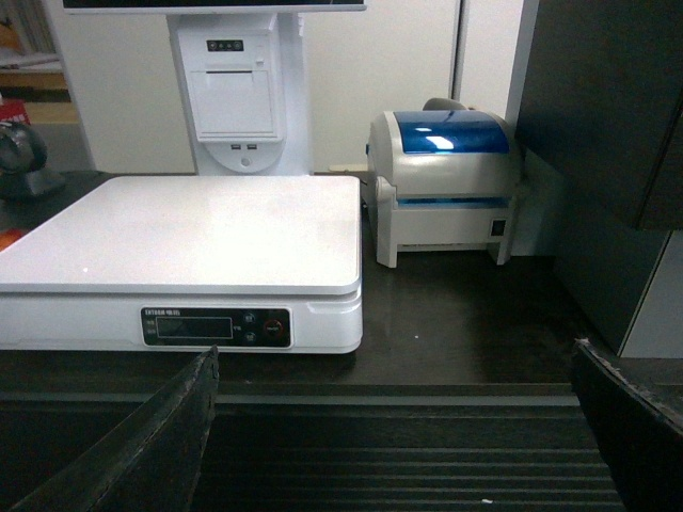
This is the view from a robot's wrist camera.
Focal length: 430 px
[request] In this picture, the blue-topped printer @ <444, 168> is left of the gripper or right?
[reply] right
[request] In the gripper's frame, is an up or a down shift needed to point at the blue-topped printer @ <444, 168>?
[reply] Shift down.
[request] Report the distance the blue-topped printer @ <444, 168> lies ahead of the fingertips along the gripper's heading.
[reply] The blue-topped printer @ <444, 168> is 0.405m ahead.
